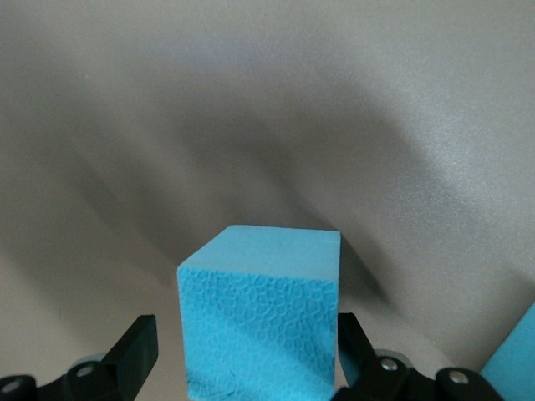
where's the light blue block near (510,371) from the tool tip, lateral vertical and depth
Measure in centimetres.
Answer: Right by 11.7cm, down by 1.3cm, back by 2.4cm
